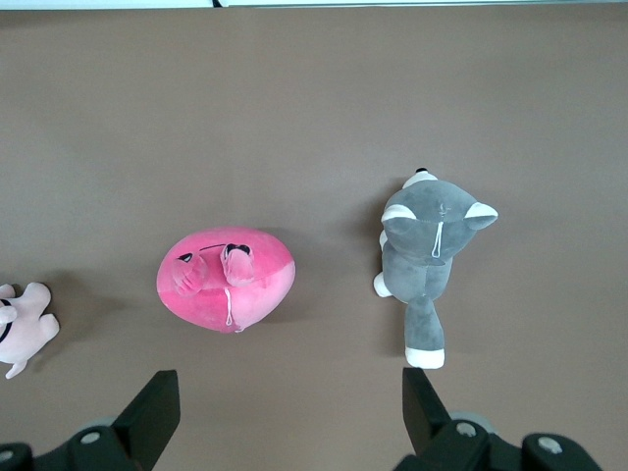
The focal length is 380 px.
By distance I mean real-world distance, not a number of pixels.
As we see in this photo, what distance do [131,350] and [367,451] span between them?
42.9cm

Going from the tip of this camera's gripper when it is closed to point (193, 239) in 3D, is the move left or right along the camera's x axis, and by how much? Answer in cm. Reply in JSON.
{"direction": "left", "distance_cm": 14.8}

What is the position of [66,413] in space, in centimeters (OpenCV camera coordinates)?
(-41.8, 29.5, 62.9)

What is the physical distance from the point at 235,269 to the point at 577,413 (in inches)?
24.64

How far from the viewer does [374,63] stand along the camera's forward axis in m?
0.597

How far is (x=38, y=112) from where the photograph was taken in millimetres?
599

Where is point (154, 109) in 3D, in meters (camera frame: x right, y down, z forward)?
(-0.257, -0.203, 0.600)

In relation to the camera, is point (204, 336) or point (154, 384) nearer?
point (154, 384)

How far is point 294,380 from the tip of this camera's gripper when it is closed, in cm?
49.8

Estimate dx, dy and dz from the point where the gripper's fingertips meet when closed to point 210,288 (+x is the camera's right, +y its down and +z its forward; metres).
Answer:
(-0.119, 0.004, 0.300)

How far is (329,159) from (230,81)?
0.199m

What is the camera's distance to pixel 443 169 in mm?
608

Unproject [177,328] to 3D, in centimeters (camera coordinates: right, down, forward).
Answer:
(-22.9, 15.0, 62.2)

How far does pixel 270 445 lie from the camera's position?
635 mm

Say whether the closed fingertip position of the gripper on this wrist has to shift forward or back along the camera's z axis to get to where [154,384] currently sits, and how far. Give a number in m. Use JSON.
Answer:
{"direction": "back", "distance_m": 0.028}

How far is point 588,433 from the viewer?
63.5 centimetres

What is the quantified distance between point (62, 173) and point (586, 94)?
85.0 centimetres

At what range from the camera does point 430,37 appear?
595 mm

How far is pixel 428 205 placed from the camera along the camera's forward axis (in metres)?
0.456

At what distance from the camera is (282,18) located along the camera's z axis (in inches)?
23.33

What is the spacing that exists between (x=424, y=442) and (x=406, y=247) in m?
0.381

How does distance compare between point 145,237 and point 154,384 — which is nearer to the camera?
point 154,384

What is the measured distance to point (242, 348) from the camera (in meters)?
0.625

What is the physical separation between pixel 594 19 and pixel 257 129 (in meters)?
0.558

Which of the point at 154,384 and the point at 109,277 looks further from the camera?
the point at 109,277
